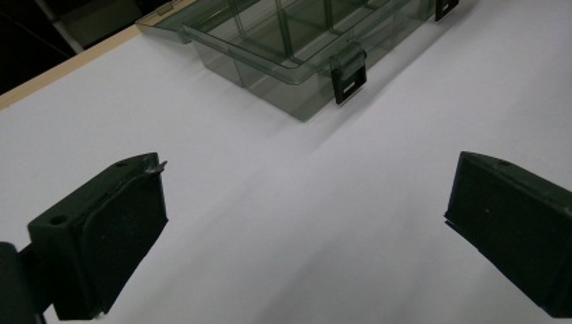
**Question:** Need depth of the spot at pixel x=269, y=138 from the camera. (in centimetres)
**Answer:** 18.8

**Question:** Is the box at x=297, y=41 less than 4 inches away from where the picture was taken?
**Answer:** nope

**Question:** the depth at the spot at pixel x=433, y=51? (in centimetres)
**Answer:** 21.0

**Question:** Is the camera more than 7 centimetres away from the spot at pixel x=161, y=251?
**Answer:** yep

